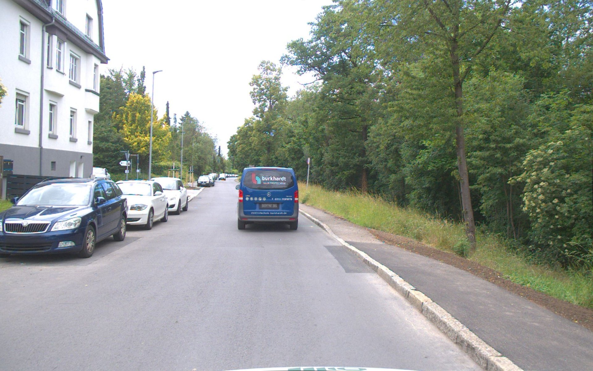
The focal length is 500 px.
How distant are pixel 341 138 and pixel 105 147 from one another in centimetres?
2345

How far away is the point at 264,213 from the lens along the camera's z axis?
1429 centimetres

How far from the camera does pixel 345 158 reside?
4771cm

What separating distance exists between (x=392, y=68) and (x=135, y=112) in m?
40.4

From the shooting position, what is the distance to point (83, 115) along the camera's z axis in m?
33.0

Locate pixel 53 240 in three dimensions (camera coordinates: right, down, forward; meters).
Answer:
(-4.44, 0.98, 8.94)

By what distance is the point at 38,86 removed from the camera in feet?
85.0

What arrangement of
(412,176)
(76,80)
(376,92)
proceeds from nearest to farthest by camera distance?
(412,176)
(76,80)
(376,92)

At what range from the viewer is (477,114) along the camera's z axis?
21.3m

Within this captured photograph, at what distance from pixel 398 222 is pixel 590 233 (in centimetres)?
610

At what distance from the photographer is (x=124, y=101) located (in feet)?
182

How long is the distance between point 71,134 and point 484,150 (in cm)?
2408

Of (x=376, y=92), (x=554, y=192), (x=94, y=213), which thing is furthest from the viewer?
(x=376, y=92)

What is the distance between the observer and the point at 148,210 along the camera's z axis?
1467cm

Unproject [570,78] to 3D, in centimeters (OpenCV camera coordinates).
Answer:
(1401, -513, 2599)

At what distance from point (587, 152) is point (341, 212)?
9837mm

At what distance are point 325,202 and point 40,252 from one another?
18195mm

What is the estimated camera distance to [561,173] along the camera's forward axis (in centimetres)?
1636

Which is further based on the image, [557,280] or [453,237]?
[453,237]

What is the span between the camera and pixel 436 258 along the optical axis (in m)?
10.3

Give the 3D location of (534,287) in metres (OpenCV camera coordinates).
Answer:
(3.60, 1.54, 7.69)

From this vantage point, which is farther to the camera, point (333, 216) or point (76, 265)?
point (333, 216)

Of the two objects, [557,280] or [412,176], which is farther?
[412,176]
